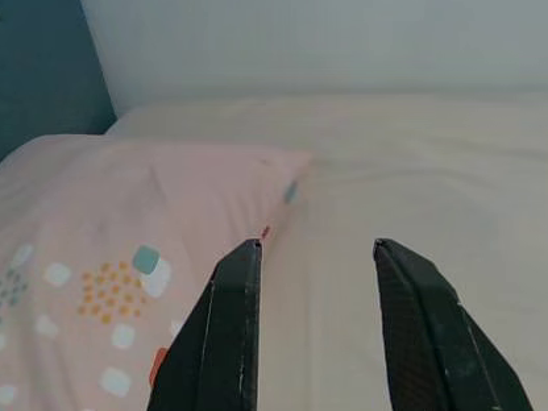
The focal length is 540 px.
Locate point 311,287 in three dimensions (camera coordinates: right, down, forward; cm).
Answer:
(4.0, 8.9, 59.1)

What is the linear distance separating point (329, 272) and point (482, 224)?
0.650ft

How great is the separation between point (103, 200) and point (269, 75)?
1.641ft

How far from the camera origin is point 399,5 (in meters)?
0.84

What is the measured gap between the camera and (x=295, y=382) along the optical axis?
0.50 m

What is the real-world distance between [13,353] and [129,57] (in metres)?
0.67

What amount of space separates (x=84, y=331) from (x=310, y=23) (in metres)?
0.64

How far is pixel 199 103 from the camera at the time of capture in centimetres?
95.0

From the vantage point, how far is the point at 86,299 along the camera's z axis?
1.406ft

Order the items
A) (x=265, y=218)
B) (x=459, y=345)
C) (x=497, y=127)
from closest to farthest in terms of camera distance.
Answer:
(x=459, y=345)
(x=265, y=218)
(x=497, y=127)

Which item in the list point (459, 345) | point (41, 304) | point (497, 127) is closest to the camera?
point (459, 345)

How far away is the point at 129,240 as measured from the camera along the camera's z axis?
0.48 metres

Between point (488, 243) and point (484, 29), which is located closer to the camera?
point (488, 243)

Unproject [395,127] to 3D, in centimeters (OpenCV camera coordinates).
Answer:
(18.7, -12.1, 83.2)

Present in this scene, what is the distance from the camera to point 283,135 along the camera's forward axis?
83.5 centimetres

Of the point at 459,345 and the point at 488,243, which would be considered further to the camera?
the point at 488,243

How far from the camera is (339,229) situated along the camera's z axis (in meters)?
0.66

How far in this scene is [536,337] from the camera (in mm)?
517

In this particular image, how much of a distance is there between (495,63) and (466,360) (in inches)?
35.60

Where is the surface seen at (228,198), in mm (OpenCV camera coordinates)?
(-48, -8, 564)

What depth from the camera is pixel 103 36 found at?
0.92m

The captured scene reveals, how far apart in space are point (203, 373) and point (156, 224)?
43.3cm

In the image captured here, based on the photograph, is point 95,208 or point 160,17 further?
point 160,17
